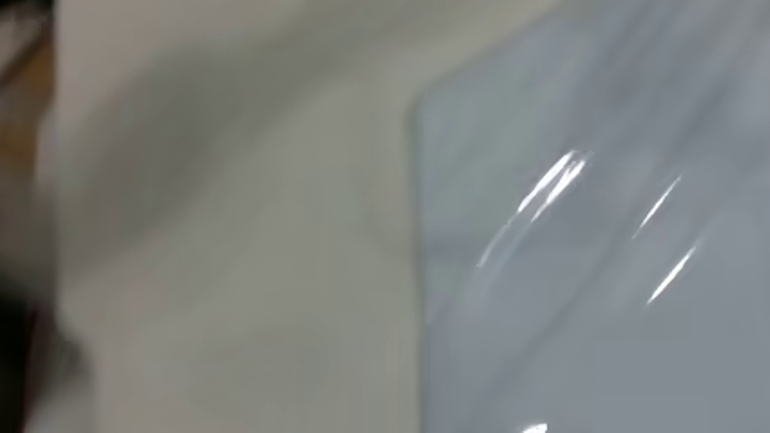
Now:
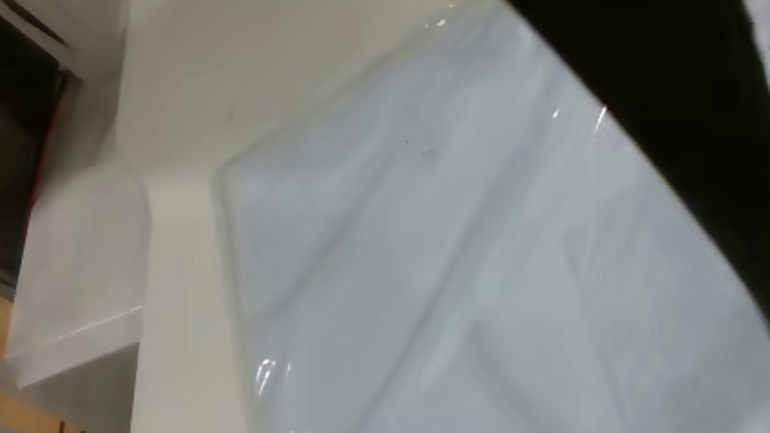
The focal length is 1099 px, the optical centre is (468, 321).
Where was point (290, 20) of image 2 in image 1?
[192, 170]
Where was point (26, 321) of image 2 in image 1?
out of view
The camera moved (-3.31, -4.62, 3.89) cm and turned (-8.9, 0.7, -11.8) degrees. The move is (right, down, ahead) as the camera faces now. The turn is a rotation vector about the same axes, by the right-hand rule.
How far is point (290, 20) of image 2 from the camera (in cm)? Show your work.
Match in image 1: (192, 170)
Lens distortion: small
Without the rotation = (192, 170) rotated by (8.9, -0.7, 11.8) degrees = (223, -67)
Parallax in y = -67 − 20 = -87 px
Pixels from centre = -67 − 321 = -388 px
Depth = (focal length × move down − pixels from centre × move ahead) / parallax = (1099 × (-4.62) − (-388) × 3.89) / (-87) = (-5077.38 − (-1509.32)) / (-87) = -3568.06 / (-87) = 41.0 cm
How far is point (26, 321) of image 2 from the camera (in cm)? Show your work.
Match in image 1: out of view, so can't triangulate
Estimated depth ≈ 100.4 cm
